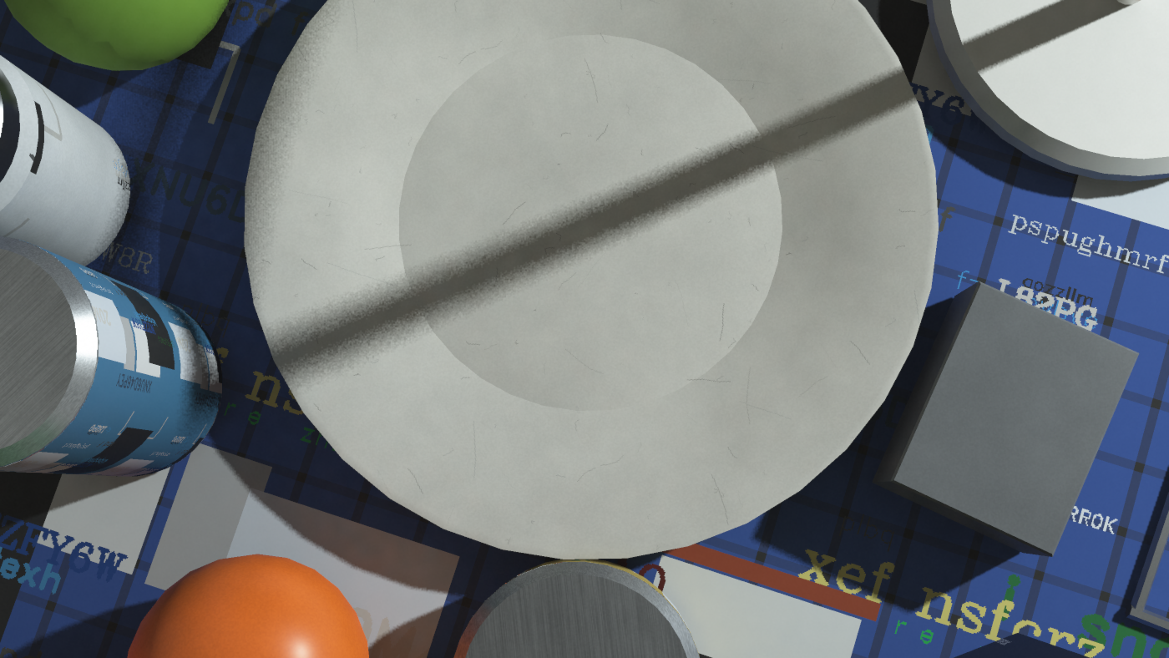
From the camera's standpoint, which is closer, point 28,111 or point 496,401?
point 28,111

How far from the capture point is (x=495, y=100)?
48.3 centimetres

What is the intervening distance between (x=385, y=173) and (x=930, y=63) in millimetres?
208

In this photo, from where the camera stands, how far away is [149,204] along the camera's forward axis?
0.486 meters

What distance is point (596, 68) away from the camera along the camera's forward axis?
484 millimetres

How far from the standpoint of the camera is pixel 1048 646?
1.372 feet

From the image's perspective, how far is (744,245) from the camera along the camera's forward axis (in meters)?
0.473

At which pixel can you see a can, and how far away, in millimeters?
[97,372], 360 millimeters

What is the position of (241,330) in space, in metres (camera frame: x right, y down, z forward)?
(-0.127, 0.000, 0.479)

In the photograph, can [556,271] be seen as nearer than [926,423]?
No

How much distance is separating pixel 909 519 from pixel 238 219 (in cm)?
27.1

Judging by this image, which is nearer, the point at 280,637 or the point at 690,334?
the point at 280,637

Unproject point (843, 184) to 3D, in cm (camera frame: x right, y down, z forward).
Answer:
(9.4, -5.3, 46.8)

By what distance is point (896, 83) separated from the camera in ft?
1.510

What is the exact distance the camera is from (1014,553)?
0.460 m

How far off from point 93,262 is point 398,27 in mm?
145

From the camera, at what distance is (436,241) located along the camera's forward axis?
0.477 meters

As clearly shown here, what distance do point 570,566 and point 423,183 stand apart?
0.501 ft
